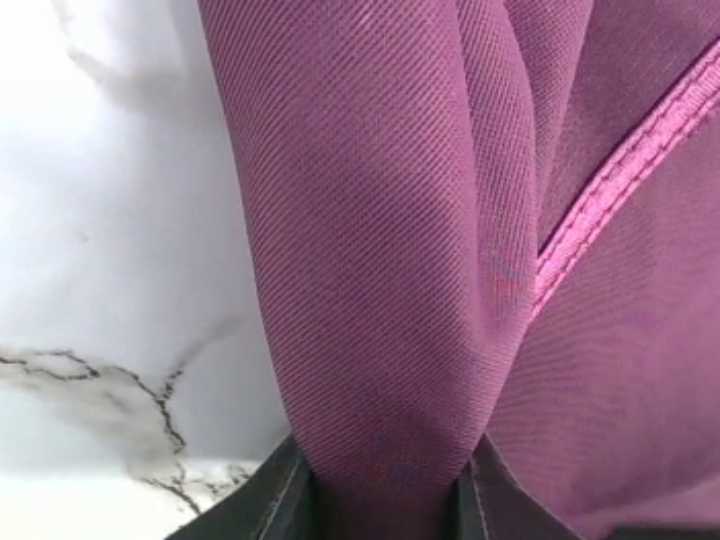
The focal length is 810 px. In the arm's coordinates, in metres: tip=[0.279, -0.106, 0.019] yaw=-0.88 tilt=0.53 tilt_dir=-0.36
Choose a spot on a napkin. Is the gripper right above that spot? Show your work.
Napkin: pixel (380, 148)
Where the gripper would land: (391, 443)
Error right in the image ≈ -0.005 m
Error up in the image ≈ 0.063 m
Image right, in the arm's axes = (cos(yaw), sin(yaw)) = (cos(-0.88), sin(-0.88)) = (0.637, -0.771)
Image up, in the arm's axes = (-sin(yaw), cos(yaw)) = (0.771, 0.637)
Move = error right × image right + error up × image up = -0.005 × (0.637, -0.771) + 0.063 × (0.771, 0.637) = (0.045, 0.044) m
New position = tip + move = (0.279, -0.106) + (0.045, 0.044) = (0.324, -0.062) m
Distance to move = √(0.045² + 0.044²) = 0.063 m
Lined up (within 0.02 m)? 0.063 ≥ 0.02, so no
